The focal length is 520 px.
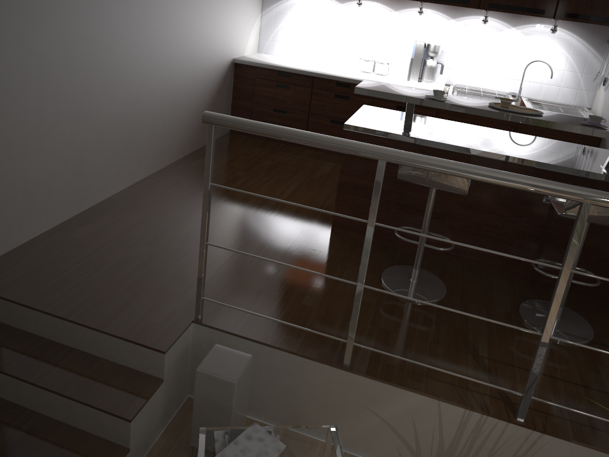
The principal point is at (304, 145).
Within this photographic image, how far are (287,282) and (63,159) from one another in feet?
5.14

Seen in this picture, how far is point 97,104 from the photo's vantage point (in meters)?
3.40

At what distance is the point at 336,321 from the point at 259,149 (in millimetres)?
2698

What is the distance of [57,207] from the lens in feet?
10.6

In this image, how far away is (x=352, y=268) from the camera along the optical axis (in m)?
3.21

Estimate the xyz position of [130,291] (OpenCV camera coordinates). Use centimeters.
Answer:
(-90, 76, 270)

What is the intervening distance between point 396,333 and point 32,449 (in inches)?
66.4

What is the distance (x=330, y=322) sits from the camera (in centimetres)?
267

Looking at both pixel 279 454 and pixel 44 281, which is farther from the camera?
pixel 44 281

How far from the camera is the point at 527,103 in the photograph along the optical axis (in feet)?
16.3

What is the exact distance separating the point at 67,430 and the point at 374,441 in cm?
136

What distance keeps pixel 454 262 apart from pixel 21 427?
2.54 meters

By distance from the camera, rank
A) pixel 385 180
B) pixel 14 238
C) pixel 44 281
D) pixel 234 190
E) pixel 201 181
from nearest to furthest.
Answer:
1. pixel 234 190
2. pixel 44 281
3. pixel 14 238
4. pixel 385 180
5. pixel 201 181

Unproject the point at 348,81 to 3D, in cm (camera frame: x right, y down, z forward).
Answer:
(43, -62, 502)

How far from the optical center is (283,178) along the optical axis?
4491 mm

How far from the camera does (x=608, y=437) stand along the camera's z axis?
7.08 ft

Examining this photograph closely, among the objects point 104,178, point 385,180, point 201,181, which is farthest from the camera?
point 201,181

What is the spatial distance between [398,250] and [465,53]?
2613mm

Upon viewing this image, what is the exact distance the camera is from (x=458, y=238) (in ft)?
11.1

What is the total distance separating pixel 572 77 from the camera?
16.5 ft

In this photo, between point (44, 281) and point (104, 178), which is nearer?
point (44, 281)

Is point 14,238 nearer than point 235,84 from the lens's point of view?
Yes

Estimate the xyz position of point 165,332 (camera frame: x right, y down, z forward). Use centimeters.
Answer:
(-65, 88, 244)
